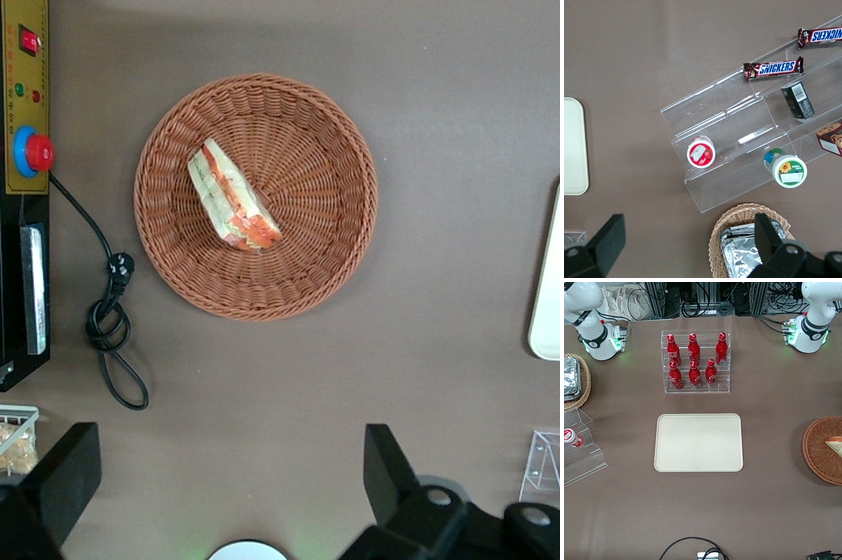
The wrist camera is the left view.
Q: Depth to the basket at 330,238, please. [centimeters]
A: 59.1 cm or so.
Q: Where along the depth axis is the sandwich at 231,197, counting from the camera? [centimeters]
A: The depth is 48.6 cm.
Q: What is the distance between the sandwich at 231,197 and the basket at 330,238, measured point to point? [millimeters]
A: Around 162 mm, point to point.
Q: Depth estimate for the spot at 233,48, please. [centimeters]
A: The spot at 233,48 sits about 56.1 cm away.
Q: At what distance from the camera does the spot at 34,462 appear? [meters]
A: The depth is 0.629 m.
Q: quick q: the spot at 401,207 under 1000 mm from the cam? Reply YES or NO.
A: YES.
